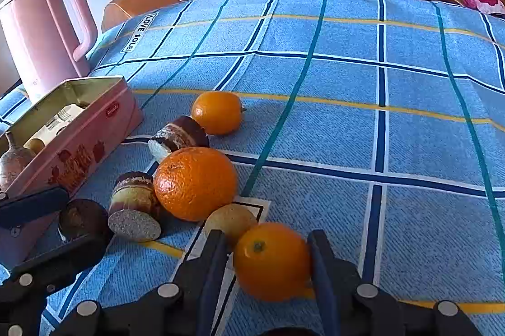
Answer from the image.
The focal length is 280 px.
Before I do anything, I need to know how wide the small orange fruit at [194, 179] is.
Approx. 4.4 cm
Can you tell how far the small orange fruit at [194, 179] is from the camera?
Approx. 13.7 cm
